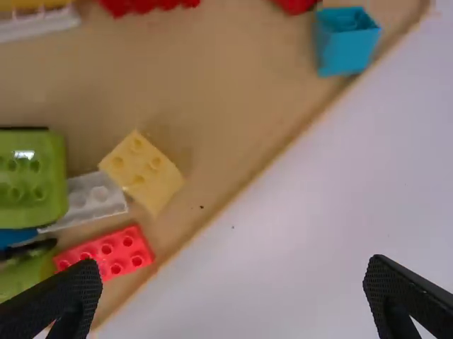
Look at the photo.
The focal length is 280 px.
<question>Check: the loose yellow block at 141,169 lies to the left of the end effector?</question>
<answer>Yes.</answer>
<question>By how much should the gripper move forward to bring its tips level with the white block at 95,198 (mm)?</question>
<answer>95mm in the pointing direction.</answer>
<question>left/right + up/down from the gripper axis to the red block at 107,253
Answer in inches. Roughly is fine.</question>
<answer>Move the gripper 4in left and 3in down.</answer>
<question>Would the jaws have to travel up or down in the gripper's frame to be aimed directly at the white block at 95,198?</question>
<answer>Move down.</answer>
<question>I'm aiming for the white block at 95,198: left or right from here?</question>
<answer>Left, as far as I can tell.</answer>
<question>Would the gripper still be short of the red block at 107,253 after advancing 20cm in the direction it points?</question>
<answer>No.</answer>
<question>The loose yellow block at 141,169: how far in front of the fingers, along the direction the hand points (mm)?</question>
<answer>90mm.</answer>
